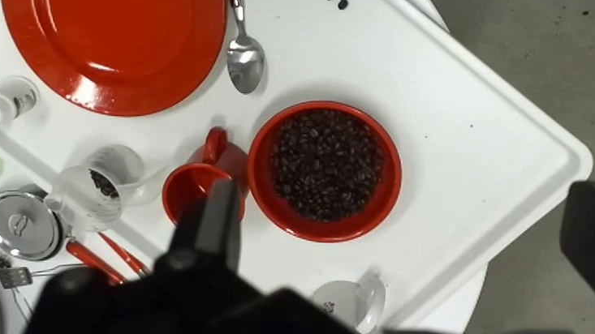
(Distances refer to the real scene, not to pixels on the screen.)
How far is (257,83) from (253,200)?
5.68 inches

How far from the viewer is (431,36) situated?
1.949 feet

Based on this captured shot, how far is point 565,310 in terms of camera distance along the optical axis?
155.3cm

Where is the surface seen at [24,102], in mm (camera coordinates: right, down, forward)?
(-320, -76, 689)

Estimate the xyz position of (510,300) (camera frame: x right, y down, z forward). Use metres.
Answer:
(0.549, 0.342, 1.566)

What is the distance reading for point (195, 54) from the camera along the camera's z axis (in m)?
0.634

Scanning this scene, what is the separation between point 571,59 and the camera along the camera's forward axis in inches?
50.72

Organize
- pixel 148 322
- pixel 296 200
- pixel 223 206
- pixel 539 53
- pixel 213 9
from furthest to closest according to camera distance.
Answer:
pixel 539 53 > pixel 296 200 > pixel 213 9 > pixel 223 206 > pixel 148 322

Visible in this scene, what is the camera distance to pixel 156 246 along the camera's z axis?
0.750 metres

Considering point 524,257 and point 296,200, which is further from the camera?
point 524,257

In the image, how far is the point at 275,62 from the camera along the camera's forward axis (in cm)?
64.2

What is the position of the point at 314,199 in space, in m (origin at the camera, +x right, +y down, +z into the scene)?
(0.019, 0.035, 0.669)

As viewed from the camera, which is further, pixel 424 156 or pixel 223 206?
pixel 424 156

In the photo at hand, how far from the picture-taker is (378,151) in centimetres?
63.5

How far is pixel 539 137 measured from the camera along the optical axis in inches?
24.71

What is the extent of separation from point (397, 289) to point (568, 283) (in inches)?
38.40

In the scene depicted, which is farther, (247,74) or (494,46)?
(494,46)

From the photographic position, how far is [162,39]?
63.9cm

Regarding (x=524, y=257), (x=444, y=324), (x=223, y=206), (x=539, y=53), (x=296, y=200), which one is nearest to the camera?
(x=223, y=206)

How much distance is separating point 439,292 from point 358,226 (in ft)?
0.442

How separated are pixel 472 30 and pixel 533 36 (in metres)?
0.128

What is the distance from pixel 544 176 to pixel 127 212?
48.6 centimetres

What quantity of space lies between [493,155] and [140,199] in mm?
410
